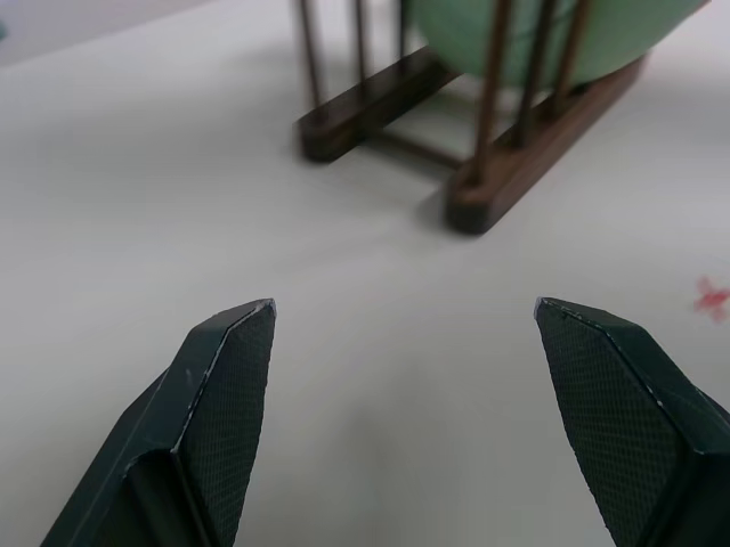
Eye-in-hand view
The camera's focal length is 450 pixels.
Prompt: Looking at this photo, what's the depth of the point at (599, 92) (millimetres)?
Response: 243 millimetres

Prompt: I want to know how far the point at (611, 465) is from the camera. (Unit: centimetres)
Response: 7.3 centimetres

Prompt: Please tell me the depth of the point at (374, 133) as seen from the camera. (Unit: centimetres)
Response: 24.3 centimetres

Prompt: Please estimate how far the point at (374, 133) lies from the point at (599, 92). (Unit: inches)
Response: 4.9 inches

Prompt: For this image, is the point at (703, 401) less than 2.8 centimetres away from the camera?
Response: no

